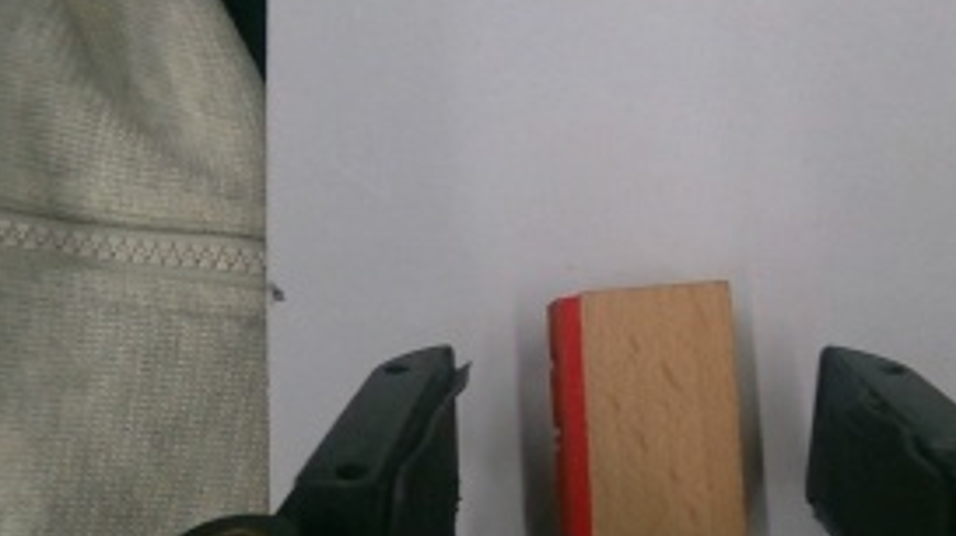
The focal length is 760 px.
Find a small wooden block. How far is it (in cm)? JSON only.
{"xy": [649, 418], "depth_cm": 10.0}
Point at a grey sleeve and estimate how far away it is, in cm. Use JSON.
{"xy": [22, 285], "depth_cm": 14.7}
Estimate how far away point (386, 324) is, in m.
0.124
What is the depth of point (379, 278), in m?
0.124
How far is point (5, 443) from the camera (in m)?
0.141
